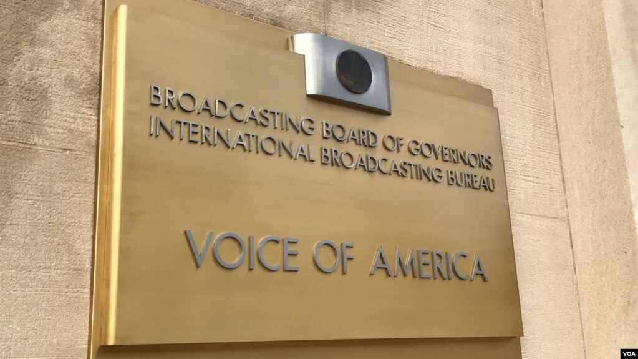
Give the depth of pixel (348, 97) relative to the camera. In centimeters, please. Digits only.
132.6

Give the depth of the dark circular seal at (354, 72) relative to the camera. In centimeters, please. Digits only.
133.9

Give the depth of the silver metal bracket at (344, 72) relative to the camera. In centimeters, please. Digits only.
132.6

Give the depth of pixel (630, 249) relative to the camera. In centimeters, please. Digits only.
155.0

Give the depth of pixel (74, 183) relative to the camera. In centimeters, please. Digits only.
112.9

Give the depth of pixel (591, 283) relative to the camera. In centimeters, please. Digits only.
157.9

